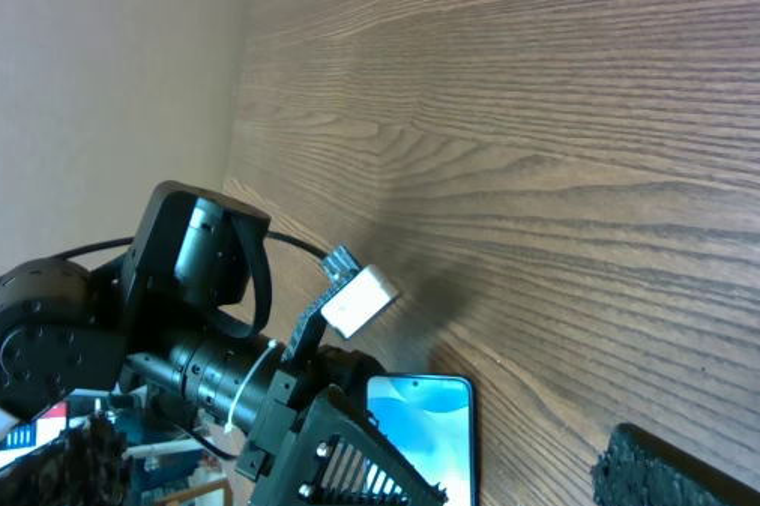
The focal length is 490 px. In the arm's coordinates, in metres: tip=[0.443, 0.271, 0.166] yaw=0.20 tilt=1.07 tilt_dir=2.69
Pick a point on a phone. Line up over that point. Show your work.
Phone: at (421, 406)
Where the gripper would land: (725, 391)
Gap right in the image ≈ -0.170 m
Gap up in the image ≈ -0.026 m
Image right, in the arm's axes = (cos(yaw), sin(yaw)) = (cos(0.20), sin(0.20)) = (0.980, 0.199)
Image up, in the arm's axes = (-sin(yaw), cos(yaw)) = (-0.199, 0.980)
Move = gap right × image right + gap up × image up = -0.170 × (0.980, 0.199) + (-0.026) × (-0.199, 0.980) = (-0.161, -0.059) m
Target = tip + move = (0.443, 0.271) + (-0.161, -0.059) = (0.282, 0.212) m
Length of the move = √((-0.161)² + (-0.059)²) = 0.171 m
Lined up to begin with (within 0.02 m)? 0.171 ≥ 0.02, so no
